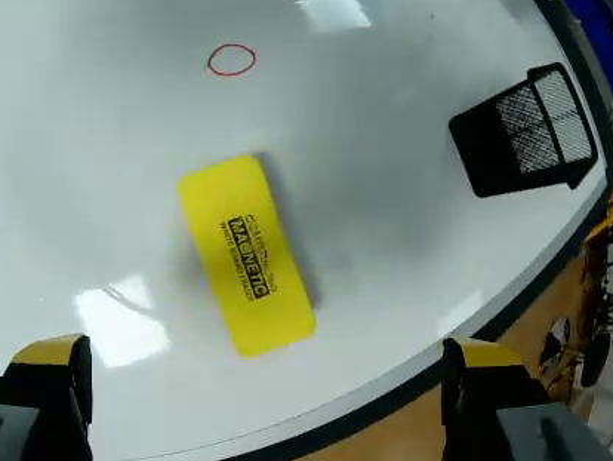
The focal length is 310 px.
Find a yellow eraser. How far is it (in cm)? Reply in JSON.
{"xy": [227, 203], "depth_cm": 17.1}
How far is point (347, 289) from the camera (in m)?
0.200
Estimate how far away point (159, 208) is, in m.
0.191
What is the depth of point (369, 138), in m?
0.213
